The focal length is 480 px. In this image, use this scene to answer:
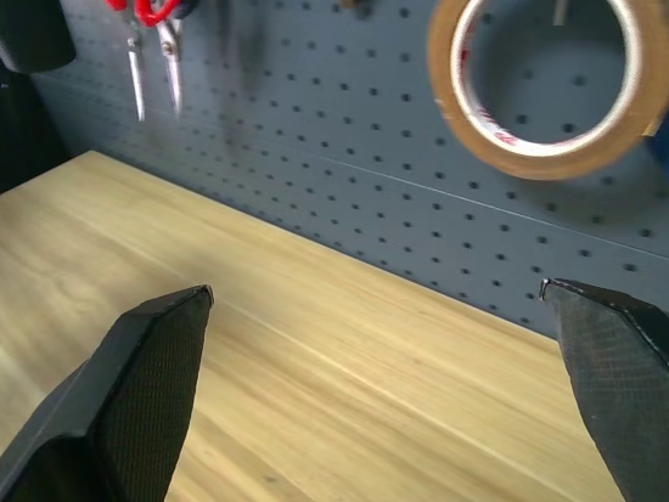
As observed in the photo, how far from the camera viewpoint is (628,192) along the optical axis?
0.794 ft

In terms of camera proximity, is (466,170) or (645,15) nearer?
(645,15)

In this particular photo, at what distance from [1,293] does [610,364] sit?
1.668ft

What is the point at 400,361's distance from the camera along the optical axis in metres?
0.33

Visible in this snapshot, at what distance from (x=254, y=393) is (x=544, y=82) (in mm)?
256

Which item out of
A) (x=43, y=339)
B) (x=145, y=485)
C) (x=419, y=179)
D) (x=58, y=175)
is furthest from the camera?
(x=58, y=175)

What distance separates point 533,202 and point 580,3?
0.359 ft

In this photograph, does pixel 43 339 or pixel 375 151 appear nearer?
pixel 375 151

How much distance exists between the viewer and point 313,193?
40.8cm

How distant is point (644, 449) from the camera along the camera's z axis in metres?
0.07

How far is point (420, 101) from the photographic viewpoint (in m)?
0.29

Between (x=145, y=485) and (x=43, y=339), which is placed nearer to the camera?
(x=145, y=485)

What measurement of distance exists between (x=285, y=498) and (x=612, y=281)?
0.23 meters

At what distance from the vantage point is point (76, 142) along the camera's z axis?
2.315ft

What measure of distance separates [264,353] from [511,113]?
22.9 cm

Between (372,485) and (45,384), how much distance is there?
0.828 feet

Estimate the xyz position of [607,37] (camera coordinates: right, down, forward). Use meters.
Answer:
(0.119, -0.093, 0.207)

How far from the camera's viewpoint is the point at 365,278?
1.318 ft

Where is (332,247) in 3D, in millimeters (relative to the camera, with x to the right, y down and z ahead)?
(-1, -3, 435)

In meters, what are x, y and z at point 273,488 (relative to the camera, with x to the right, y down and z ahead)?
(-0.036, 0.138, 0.275)

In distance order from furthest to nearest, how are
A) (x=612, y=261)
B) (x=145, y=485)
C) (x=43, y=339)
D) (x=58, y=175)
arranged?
(x=58, y=175)
(x=43, y=339)
(x=612, y=261)
(x=145, y=485)

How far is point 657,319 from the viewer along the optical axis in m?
0.07

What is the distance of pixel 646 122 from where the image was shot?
18.3cm
